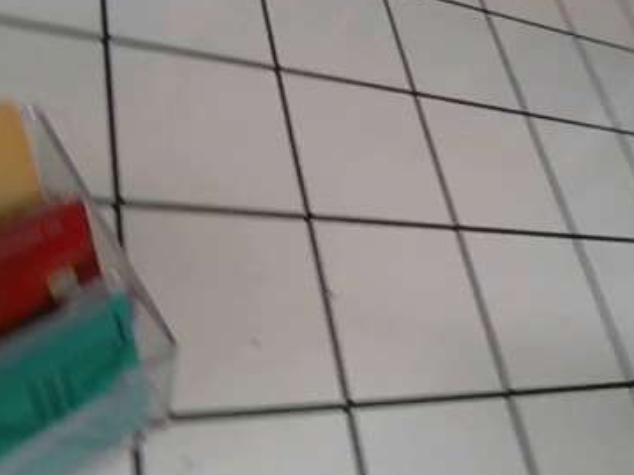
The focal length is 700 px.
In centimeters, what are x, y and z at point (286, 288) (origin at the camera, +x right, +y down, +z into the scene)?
(-1.5, 2.5, 33.7)

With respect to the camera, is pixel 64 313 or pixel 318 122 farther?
pixel 318 122

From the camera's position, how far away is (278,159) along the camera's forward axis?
0.375 meters

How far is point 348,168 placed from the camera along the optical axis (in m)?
0.396

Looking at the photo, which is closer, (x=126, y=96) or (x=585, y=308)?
(x=126, y=96)

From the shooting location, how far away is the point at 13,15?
1.116ft

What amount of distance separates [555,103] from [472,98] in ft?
0.281

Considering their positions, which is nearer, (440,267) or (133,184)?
(133,184)

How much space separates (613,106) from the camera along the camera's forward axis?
0.566 meters

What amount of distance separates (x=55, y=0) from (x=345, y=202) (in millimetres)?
184

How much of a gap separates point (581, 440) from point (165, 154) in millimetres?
267

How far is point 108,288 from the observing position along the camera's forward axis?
24.5 centimetres

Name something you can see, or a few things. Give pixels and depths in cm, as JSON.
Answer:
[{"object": "teal card", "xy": [7, 394], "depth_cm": 21.6}]

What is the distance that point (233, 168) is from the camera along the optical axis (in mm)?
358

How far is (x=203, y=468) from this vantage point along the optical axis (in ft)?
0.912

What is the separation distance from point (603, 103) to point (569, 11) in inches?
4.07

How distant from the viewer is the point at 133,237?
1.025 ft

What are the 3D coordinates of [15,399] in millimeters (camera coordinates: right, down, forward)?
(-95, 51, 218)
